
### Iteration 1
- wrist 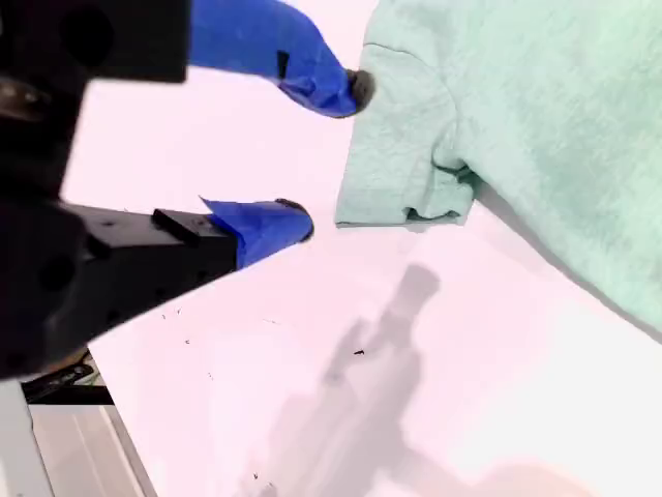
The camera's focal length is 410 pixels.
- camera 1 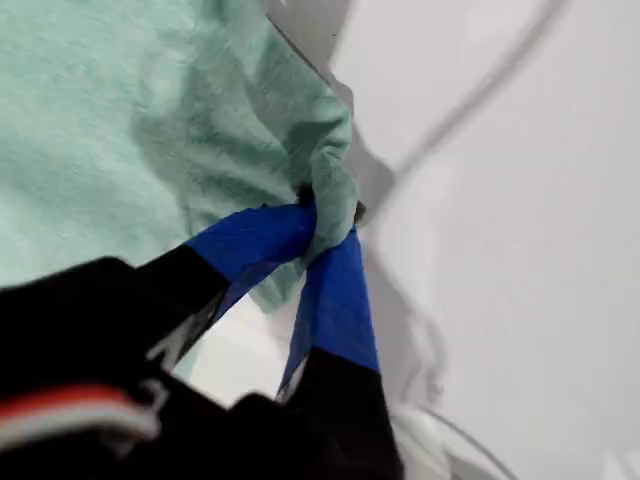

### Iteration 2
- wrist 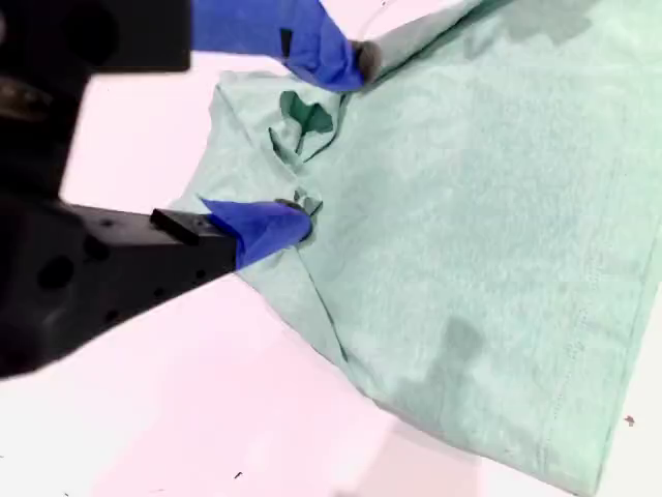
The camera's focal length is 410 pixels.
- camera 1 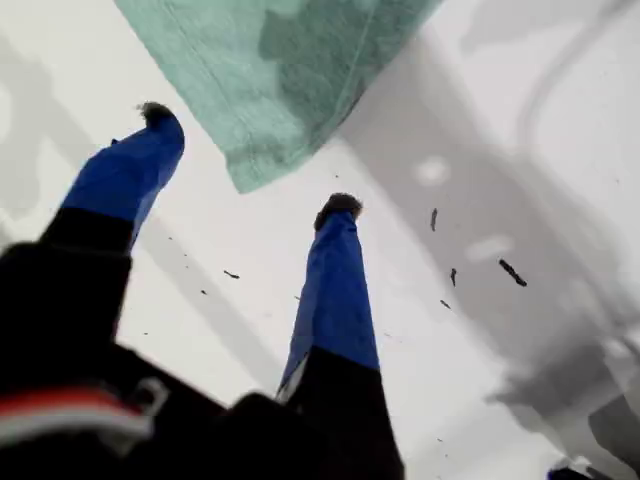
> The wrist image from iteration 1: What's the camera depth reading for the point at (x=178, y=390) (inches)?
That's 9.1 inches.

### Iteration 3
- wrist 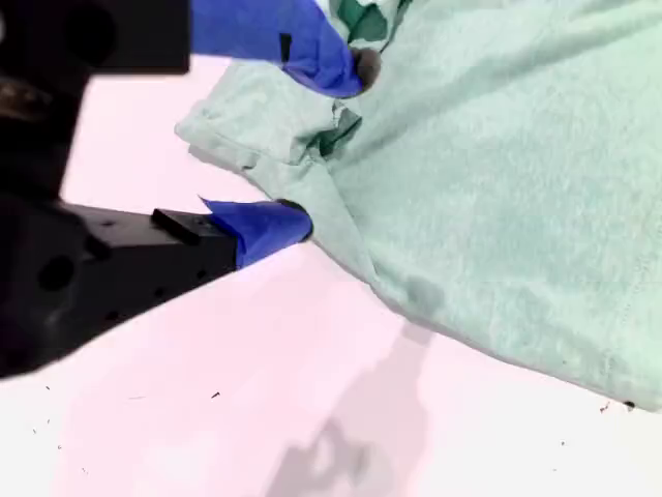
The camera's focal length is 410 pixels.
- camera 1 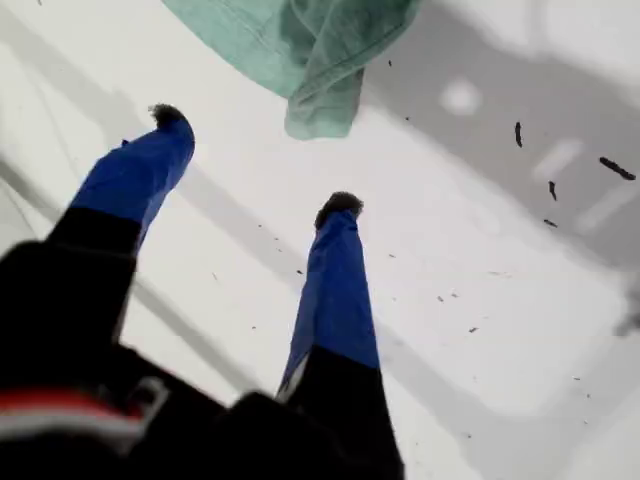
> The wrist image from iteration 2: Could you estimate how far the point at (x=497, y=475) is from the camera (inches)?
Its depth is about 5.4 inches.
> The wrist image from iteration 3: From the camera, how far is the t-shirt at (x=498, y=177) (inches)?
Looks like 5.8 inches.
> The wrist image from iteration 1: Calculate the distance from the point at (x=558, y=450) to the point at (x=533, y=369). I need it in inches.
Approximately 0.9 inches.
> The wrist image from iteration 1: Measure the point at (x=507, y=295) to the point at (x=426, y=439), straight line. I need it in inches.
Around 2.3 inches, point to point.
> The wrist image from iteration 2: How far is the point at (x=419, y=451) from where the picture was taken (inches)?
That's 6.1 inches.
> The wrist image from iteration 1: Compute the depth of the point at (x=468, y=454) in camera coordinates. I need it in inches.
Around 5.2 inches.
